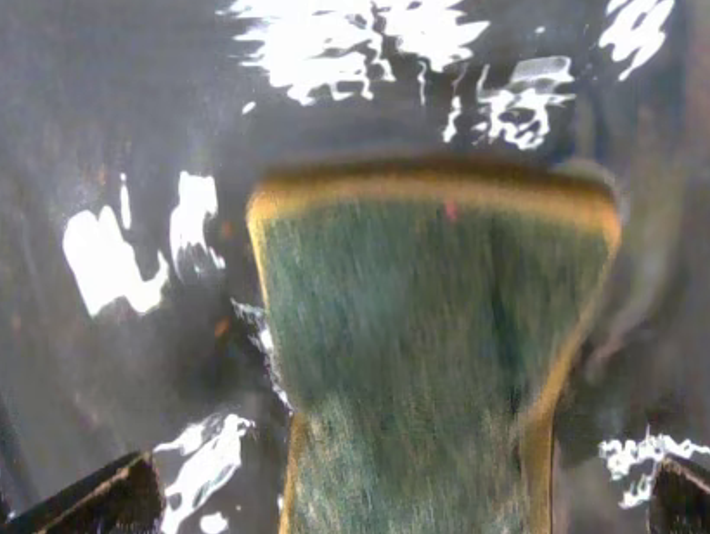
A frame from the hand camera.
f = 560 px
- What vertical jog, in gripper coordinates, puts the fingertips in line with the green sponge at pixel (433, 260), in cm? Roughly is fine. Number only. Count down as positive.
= -4
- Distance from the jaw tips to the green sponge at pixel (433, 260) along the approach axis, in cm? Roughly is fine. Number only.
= 1
